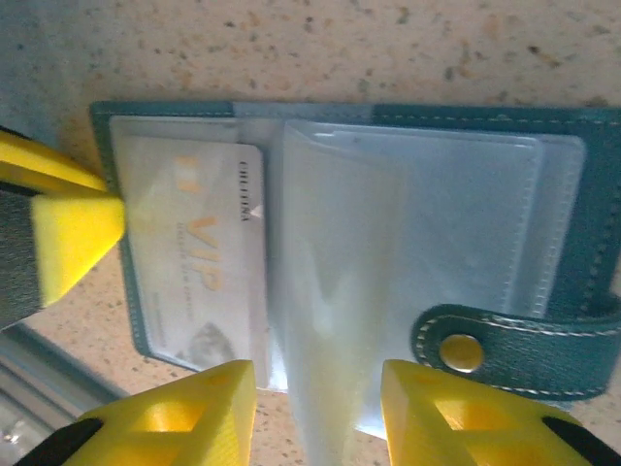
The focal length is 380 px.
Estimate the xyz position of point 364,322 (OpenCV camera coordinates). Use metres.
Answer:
(0.016, 0.026, 0.114)

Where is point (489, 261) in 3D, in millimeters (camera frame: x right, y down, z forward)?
(45, 6, 97)

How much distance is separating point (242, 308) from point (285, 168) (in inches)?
2.06

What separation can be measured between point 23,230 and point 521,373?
0.132 m

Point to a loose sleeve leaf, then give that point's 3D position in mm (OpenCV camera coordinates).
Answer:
[340,387], at (9, 50, 125)

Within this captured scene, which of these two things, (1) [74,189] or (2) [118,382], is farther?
(2) [118,382]

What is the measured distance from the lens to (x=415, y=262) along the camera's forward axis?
10.3 centimetres

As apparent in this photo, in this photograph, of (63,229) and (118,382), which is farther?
(118,382)

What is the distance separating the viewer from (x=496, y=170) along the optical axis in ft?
0.293

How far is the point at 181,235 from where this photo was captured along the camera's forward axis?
5.15 inches

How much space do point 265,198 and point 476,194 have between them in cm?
6.0

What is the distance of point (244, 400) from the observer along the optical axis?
8.2cm

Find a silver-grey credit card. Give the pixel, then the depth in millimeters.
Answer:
(195, 263), 133 millimeters

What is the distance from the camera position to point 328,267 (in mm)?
113

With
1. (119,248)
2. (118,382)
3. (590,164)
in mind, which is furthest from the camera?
(118,382)

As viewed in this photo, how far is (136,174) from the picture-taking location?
0.431 feet

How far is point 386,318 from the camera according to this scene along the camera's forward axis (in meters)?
0.112

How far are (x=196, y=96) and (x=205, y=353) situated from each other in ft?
0.310

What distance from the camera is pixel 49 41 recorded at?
0.136 metres
